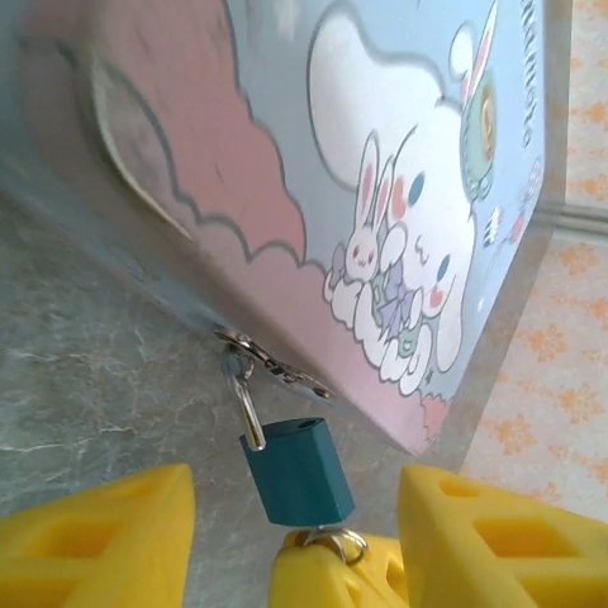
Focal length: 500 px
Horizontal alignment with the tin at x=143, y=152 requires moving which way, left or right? left
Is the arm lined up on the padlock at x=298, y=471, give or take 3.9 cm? yes
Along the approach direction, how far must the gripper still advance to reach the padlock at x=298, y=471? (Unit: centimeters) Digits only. 2.2
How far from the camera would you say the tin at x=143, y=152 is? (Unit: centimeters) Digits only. 5.4
